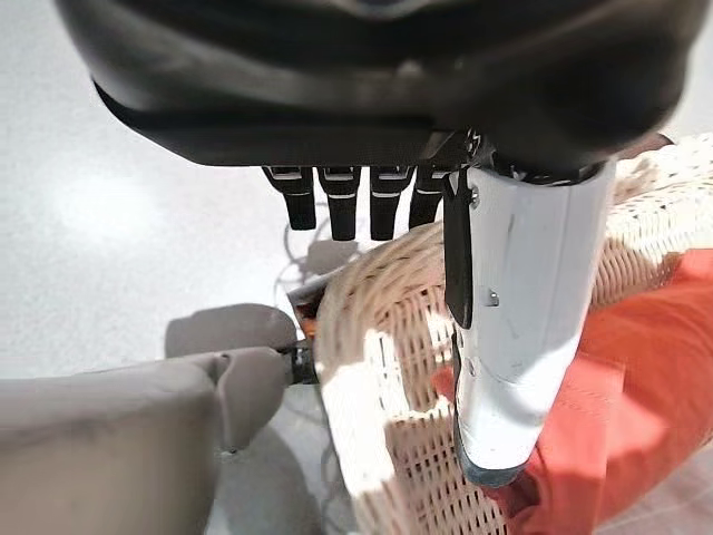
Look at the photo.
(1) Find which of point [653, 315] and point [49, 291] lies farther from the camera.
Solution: point [49, 291]
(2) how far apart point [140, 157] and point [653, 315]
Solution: about 22.4 inches
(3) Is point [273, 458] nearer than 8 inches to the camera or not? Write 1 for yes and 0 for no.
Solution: 0
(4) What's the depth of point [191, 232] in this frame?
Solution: about 19.3 inches
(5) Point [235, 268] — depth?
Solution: about 19.6 inches
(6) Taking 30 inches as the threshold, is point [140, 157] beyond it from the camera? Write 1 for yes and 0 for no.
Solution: 0
